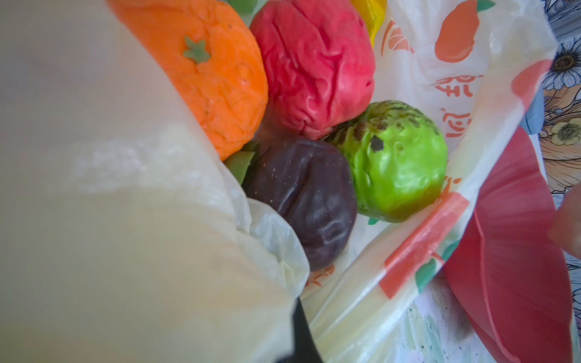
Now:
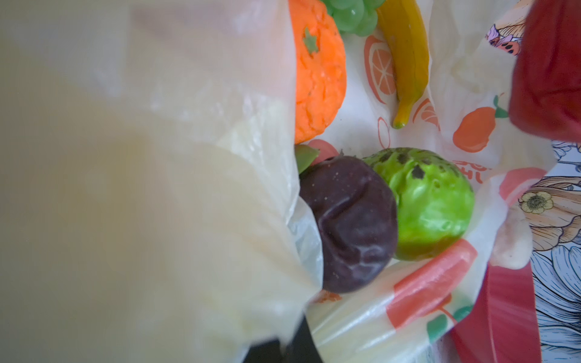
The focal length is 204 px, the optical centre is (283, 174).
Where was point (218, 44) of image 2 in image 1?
out of view
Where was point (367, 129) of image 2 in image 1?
hidden
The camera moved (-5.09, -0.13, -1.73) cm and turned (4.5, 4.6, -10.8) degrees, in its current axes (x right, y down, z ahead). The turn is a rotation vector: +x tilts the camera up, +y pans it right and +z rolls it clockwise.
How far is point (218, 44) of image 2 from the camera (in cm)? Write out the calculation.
Same point in image 1: out of view, so can't triangulate
Estimated depth ≈ 5.2 cm
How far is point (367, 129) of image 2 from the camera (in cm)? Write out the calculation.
Same point in image 1: hidden, so can't triangulate
Estimated depth ≈ 18.0 cm
